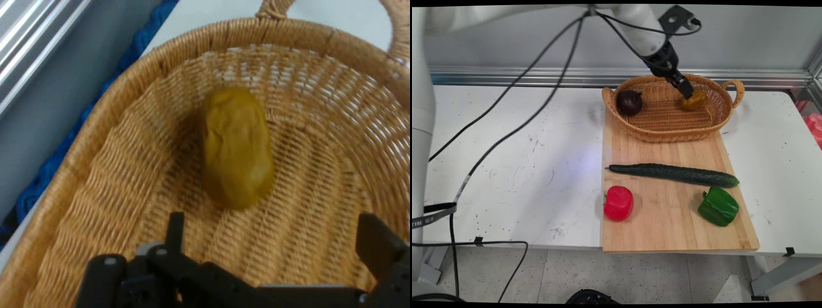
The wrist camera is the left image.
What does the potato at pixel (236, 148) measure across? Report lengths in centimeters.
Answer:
Close to 4.8 cm.
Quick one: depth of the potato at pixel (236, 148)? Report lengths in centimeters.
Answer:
About 26.2 cm.
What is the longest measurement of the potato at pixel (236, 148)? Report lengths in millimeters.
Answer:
around 90 mm
